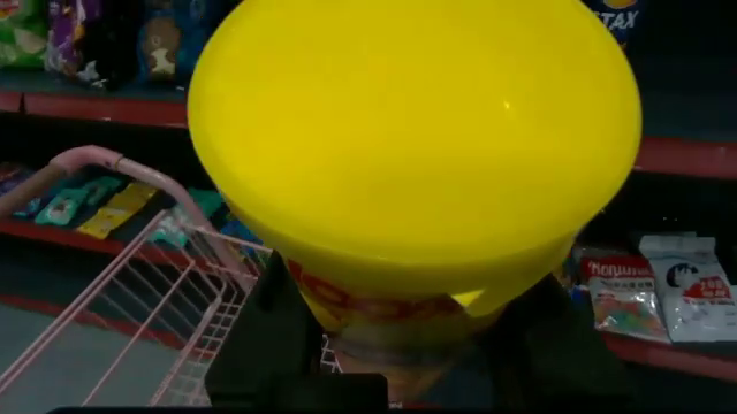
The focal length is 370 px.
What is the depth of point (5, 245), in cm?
152.6
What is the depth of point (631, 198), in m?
0.815
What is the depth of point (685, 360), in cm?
66.4
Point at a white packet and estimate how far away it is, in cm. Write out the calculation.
Location: (692, 282)
Endpoints: (674, 235), (709, 340)
Size in pixels = √((709 - 674)² + (340 - 235)²) = 111 px
Real size ≈ 21.0 cm
Distance from the camera = focal length × real size / size in pixels = 370 × 21.0 / 111 = 70.0 cm
